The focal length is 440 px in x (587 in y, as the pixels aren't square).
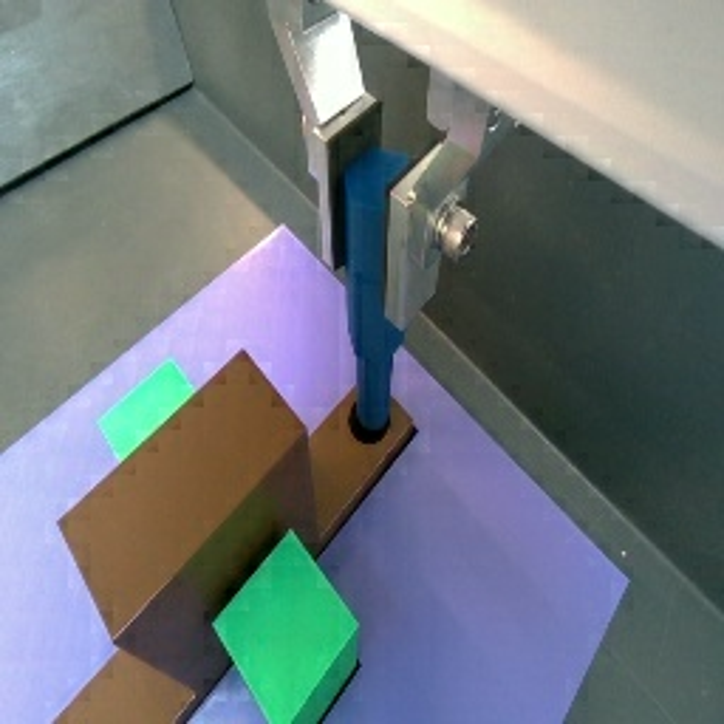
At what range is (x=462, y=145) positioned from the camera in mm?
104

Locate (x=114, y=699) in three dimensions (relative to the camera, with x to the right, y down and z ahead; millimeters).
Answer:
(-85, 90, 156)

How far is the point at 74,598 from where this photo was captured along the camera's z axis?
0.589ft

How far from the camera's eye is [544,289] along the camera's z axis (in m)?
0.250

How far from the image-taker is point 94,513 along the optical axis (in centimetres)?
11.3

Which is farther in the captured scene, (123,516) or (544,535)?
(544,535)

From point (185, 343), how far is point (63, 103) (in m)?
0.277

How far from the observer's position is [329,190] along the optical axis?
137 mm

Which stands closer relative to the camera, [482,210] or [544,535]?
[544,535]

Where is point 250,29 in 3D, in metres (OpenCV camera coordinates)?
(-0.082, -0.198, 0.348)

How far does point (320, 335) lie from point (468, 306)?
10.7 cm

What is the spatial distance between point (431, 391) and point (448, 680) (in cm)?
9.8

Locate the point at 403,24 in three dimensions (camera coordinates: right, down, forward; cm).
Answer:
(0.9, -4.4, 7.7)

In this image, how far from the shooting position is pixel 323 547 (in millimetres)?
188

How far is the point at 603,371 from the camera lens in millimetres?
239

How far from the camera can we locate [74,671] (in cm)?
16.8

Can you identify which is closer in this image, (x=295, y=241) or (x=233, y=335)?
(x=233, y=335)

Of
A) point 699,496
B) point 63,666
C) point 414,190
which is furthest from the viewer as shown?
point 699,496

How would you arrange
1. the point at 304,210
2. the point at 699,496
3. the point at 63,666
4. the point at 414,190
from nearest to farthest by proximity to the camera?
the point at 414,190, the point at 63,666, the point at 699,496, the point at 304,210

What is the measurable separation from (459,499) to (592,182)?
0.135 m

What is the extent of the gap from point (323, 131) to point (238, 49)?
0.971 feet

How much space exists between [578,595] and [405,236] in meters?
0.141

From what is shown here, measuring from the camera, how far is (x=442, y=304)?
0.303 meters
